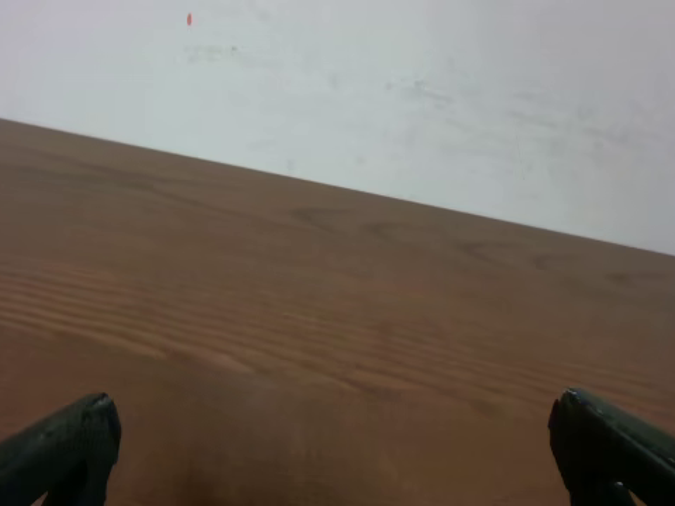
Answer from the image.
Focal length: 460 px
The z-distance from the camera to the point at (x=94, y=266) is 38 centimeters.
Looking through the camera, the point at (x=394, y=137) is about 57 centimeters away.
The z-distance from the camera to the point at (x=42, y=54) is 54 centimeters.
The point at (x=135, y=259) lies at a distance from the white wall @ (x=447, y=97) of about 39 centimeters.
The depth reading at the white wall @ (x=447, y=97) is 55 centimeters.
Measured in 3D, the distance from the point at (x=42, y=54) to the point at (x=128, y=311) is 39 centimeters.
